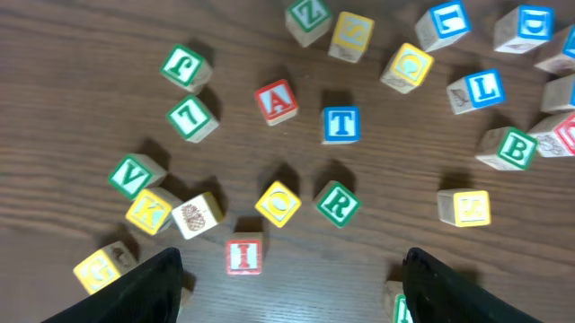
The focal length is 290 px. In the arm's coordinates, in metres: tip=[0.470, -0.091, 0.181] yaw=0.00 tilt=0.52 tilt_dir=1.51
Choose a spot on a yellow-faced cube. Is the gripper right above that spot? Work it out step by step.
Yellow-faced cube: pixel (278, 205)
Going straight down, the gripper lands at: (282, 211)
Gap right in the picture ≈ -0.003 m
Gap up in the picture ≈ 0.005 m
Picture right, in the arm's axes = (cos(yaw), sin(yaw)) = (cos(0.00), sin(0.00)) = (1.000, 0.000)
Picture up, in the arm's axes = (-sin(yaw), cos(yaw)) = (0.000, 1.000)
Move = gap right × picture right + gap up × picture up = -0.003 × (1.000, 0.000) + 0.005 × (0.000, 1.000) = (-0.003, 0.005) m
Target = tip + move = (0.470, -0.091) + (-0.003, 0.005) = (0.467, -0.086) m
Length of the move = √((-0.003)² + 0.005²) = 0.006 m
Lined up (within 0.02 m)? 0.006 < 0.02, so yes
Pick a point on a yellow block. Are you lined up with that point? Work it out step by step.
Yellow block: pixel (354, 27)
Going straight down, the gripper lands at: (282, 211)
Gap right in the picture ≈ 0.061 m
Gap up in the picture ≈ 0.162 m
Picture right, in the arm's axes = (cos(yaw), sin(yaw)) = (cos(0.00), sin(0.00)) = (1.000, 0.000)
Picture up, in the arm's axes = (-sin(yaw), cos(yaw)) = (0.000, 1.000)
Move = gap right × picture right + gap up × picture up = 0.061 × (1.000, 0.000) + 0.162 × (0.000, 1.000) = (0.061, 0.162) m
Target = tip + move = (0.470, -0.091) + (0.061, 0.162) = (0.531, 0.071) m
Length of the move = √(0.061² + 0.162²) = 0.173 m
Lined up (within 0.02 m)? 0.173 ≥ 0.02, so no
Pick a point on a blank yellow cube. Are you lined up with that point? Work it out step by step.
Blank yellow cube: pixel (464, 202)
Going straight down, the gripper lands at: (282, 211)
Gap right in the picture ≈ 0.159 m
Gap up in the picture ≈ 0.009 m
Picture right, in the arm's axes = (cos(yaw), sin(yaw)) = (cos(0.00), sin(0.00)) = (1.000, 0.000)
Picture up, in the arm's axes = (-sin(yaw), cos(yaw)) = (0.000, 1.000)
Move = gap right × picture right + gap up × picture up = 0.159 × (1.000, 0.000) + 0.009 × (0.000, 1.000) = (0.159, 0.009) m
Target = tip + move = (0.470, -0.091) + (0.159, 0.009) = (0.629, -0.082) m
Length of the move = √(0.159² + 0.009²) = 0.159 m
Lined up (within 0.02 m)? 0.159 ≥ 0.02, so no
